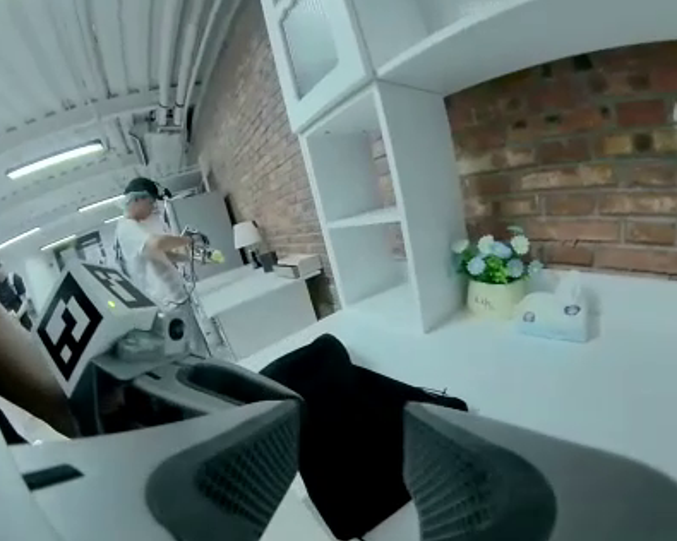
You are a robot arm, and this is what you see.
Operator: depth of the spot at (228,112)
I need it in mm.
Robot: 1788mm
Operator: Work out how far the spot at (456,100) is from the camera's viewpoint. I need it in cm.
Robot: 56.1cm
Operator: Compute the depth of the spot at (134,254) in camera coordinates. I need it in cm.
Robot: 118.6cm
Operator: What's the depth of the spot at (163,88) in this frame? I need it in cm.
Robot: 177.6cm
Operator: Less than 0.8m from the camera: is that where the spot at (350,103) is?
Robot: yes
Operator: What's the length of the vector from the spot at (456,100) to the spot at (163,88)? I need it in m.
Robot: 2.506m
